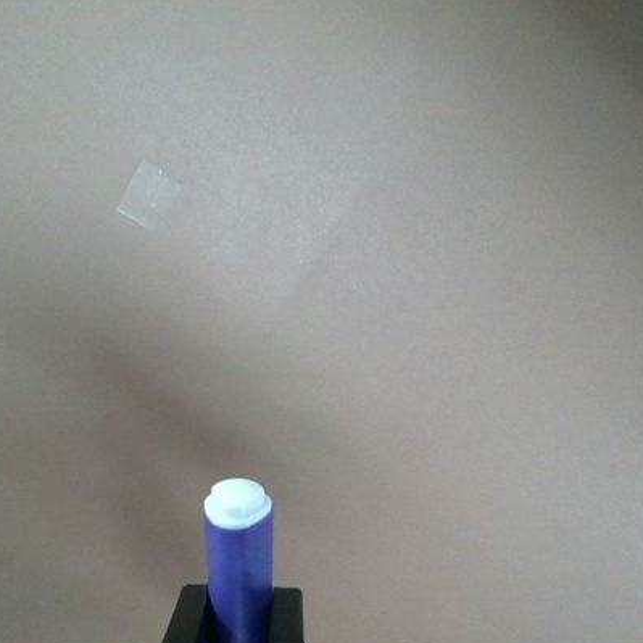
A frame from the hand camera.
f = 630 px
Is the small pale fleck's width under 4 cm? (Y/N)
Y
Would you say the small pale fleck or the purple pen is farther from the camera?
The small pale fleck
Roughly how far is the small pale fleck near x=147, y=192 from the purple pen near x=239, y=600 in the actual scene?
Approximately 25.4 cm
